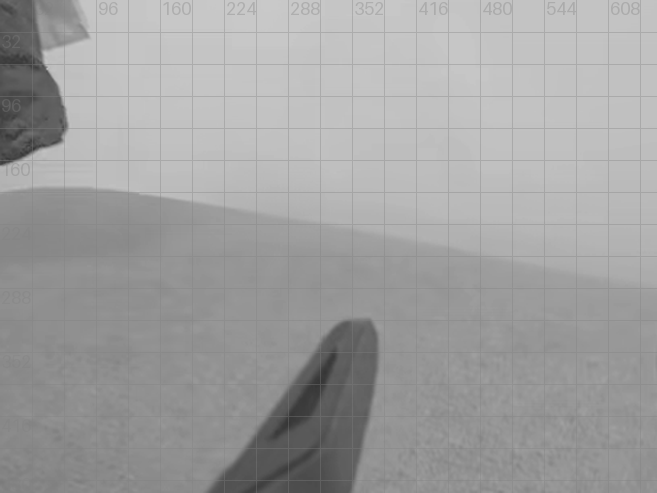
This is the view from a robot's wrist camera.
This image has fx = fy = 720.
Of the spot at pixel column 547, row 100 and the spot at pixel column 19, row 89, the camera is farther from the spot at pixel column 547, row 100.
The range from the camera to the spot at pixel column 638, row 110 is 545 mm.
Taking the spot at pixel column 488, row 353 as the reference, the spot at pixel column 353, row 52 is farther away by 354 mm.
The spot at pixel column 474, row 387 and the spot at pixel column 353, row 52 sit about 454 mm from each other.
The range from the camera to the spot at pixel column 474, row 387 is 311 mm.
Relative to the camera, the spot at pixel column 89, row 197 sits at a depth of 655 mm.
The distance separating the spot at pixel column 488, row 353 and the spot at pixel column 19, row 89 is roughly 269 mm.
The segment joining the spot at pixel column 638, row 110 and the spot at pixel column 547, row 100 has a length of 80 mm.
